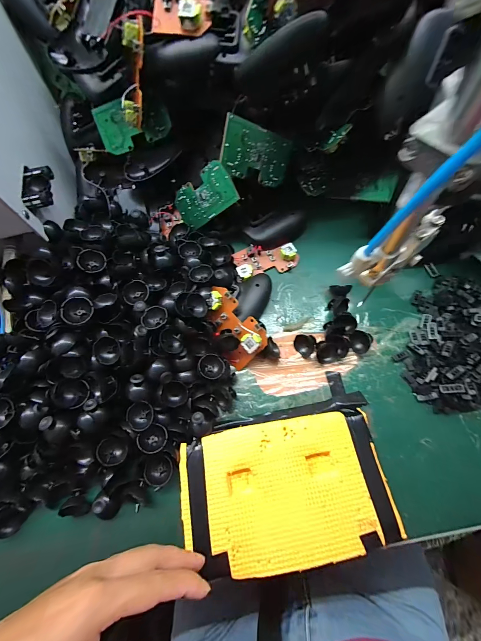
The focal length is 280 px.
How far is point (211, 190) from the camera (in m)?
0.358
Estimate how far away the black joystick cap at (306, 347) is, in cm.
33.0
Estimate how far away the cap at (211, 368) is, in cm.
30.4
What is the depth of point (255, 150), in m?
0.325
